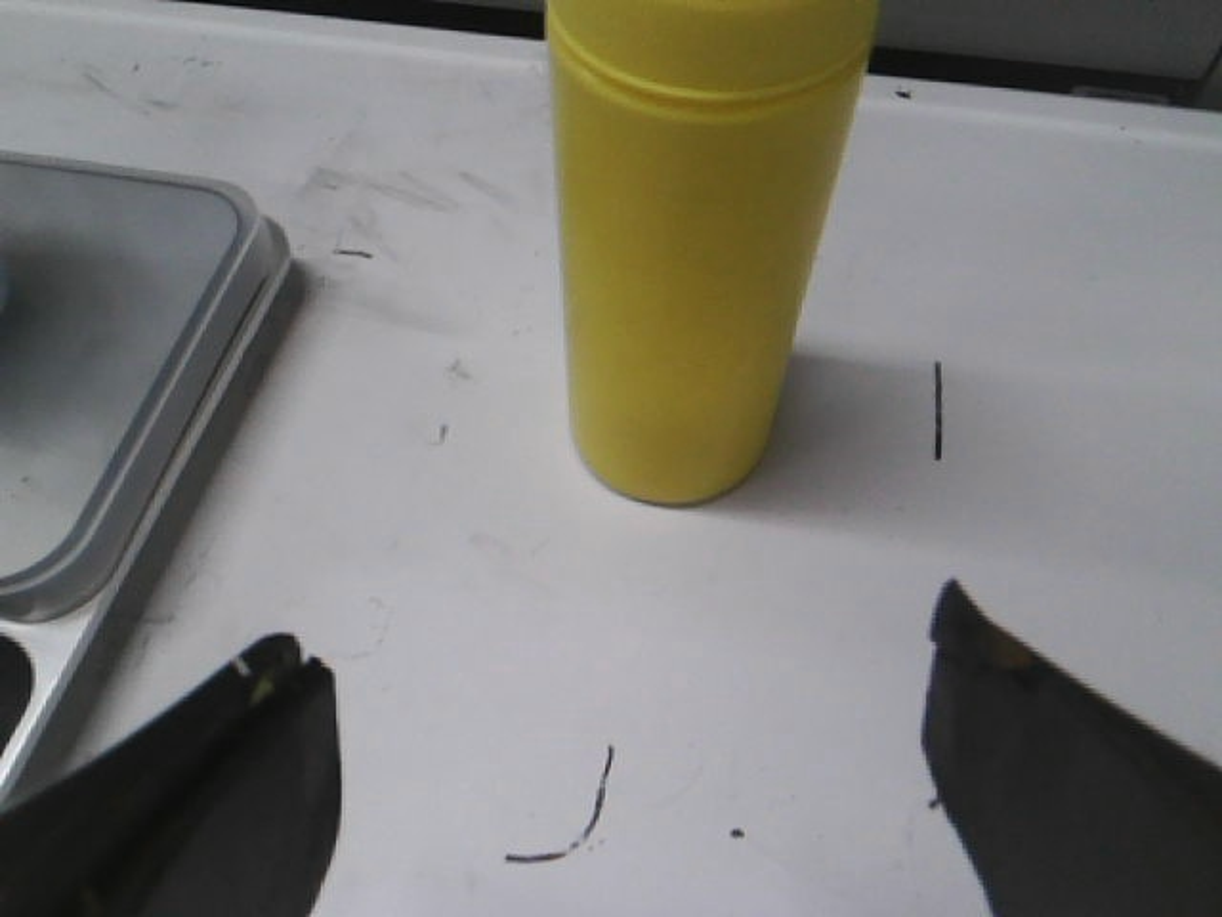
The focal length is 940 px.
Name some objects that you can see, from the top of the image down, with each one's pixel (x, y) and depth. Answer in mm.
yellow cylindrical can: [699, 144]; 170 mm
gray metal tray: [140, 308]; 279 mm

